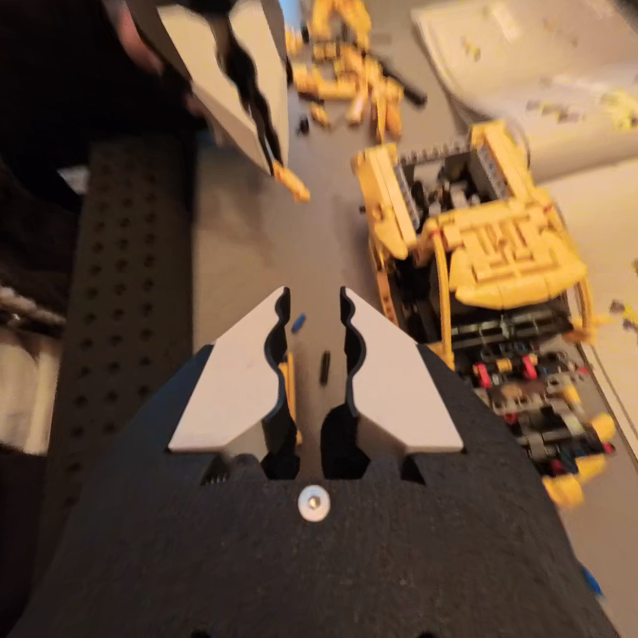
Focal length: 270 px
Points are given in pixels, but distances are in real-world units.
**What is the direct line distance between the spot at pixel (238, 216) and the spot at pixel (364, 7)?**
0.313 m

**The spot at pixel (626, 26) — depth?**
0.269 m

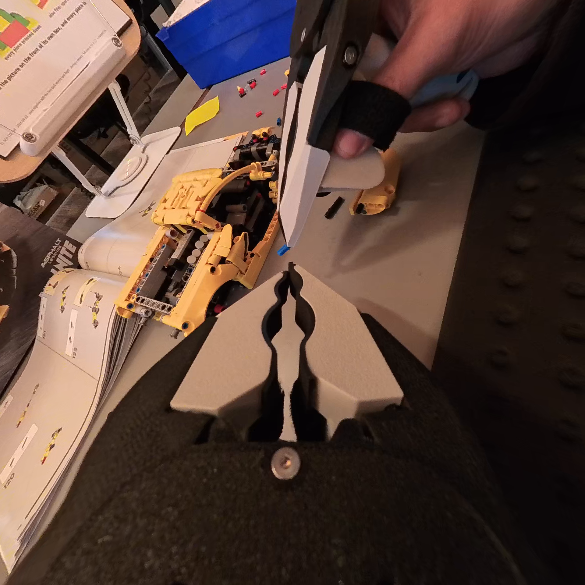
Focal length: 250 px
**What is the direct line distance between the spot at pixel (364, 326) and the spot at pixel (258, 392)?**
0.045 m

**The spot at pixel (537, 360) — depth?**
0.112 m

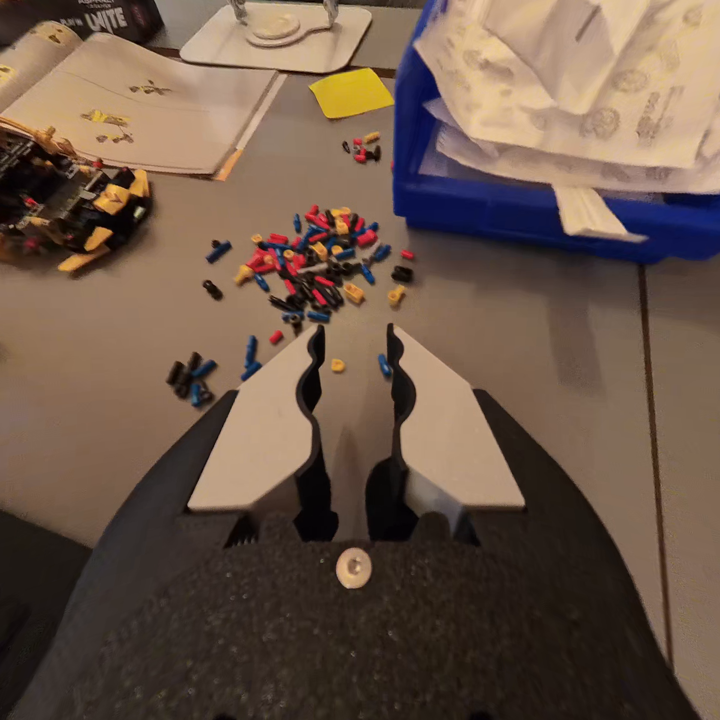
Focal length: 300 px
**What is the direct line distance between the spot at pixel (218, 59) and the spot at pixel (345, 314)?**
0.412 m

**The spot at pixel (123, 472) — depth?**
0.182 m

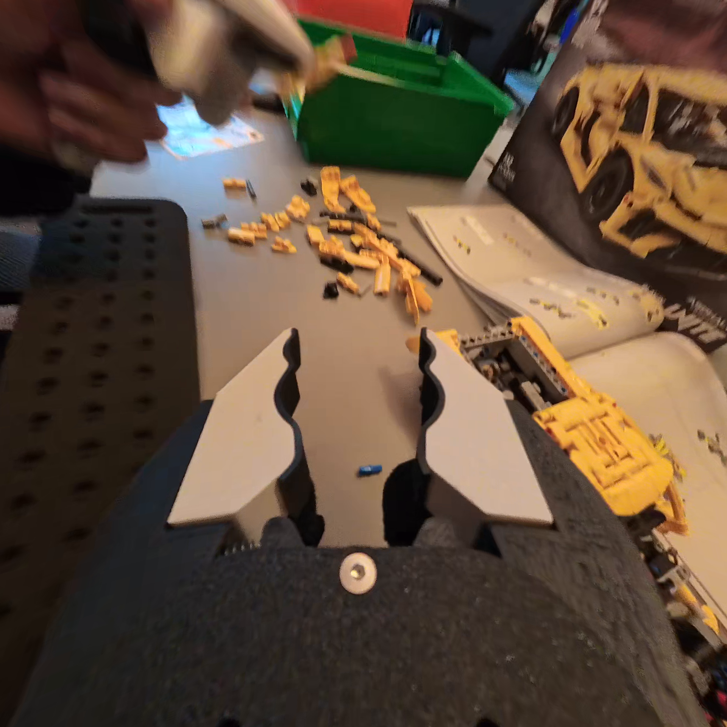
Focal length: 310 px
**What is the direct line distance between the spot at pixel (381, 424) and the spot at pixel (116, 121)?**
0.243 m

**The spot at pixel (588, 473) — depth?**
0.161 m

